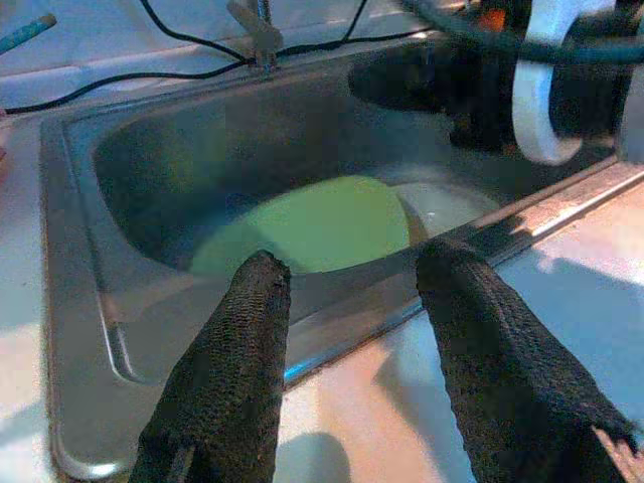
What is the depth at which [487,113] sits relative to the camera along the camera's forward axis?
16.0 centimetres

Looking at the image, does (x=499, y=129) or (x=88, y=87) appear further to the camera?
(x=88, y=87)

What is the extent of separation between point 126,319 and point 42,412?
0.130 ft

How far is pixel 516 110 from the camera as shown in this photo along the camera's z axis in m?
0.148

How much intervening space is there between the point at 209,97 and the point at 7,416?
0.339 metres

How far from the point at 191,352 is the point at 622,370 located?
0.140 metres

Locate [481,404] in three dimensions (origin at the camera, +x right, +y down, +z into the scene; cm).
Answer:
(2.7, 2.8, 7.1)

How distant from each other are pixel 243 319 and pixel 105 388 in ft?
0.272

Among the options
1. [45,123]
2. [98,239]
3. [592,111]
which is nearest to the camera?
[592,111]

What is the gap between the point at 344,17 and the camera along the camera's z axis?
589 millimetres

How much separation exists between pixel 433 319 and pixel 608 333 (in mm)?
96

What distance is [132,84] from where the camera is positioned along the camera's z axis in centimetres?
44.8

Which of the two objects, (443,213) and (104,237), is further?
(443,213)

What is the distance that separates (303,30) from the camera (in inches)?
22.10

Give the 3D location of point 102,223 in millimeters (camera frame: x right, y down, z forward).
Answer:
(-121, -11, 219)

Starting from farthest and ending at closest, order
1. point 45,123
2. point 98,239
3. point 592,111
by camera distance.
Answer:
point 45,123, point 98,239, point 592,111

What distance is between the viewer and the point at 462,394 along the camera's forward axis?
0.257 ft

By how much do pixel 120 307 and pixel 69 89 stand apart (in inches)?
15.33

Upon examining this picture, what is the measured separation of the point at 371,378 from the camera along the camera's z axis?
0.129 m

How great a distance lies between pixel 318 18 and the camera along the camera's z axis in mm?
570

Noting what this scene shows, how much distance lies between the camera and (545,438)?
57mm

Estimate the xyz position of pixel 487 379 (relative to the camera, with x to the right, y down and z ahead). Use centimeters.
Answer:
(2.7, 2.3, 6.9)
